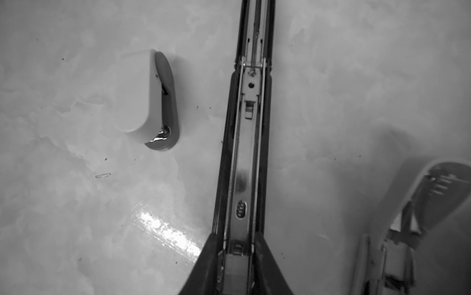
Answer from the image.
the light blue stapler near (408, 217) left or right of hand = right
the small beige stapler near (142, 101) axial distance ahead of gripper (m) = 0.035
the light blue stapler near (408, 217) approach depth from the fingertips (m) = 0.005
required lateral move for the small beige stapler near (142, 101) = left
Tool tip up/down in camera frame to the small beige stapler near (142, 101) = up
